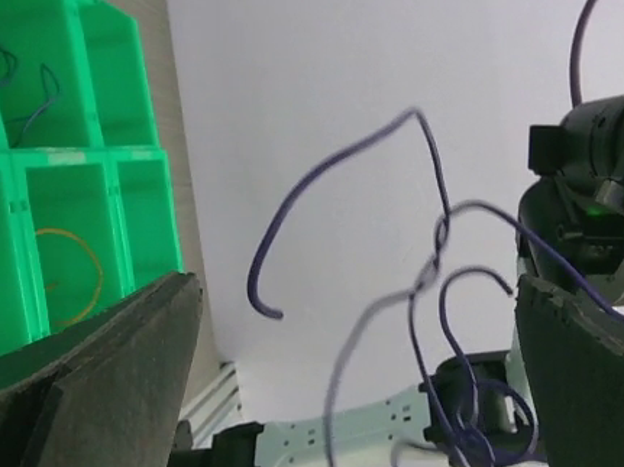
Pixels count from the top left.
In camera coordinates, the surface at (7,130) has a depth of 49.1 centimeters.
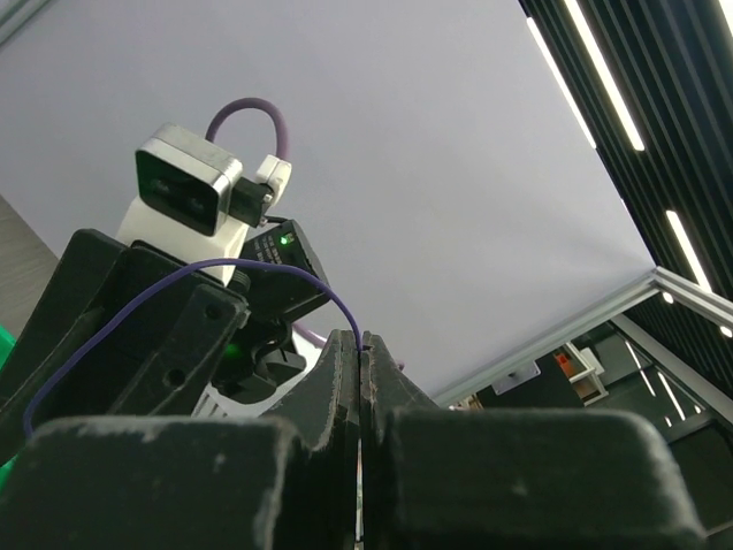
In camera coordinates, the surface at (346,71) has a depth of 78.0 centimeters.
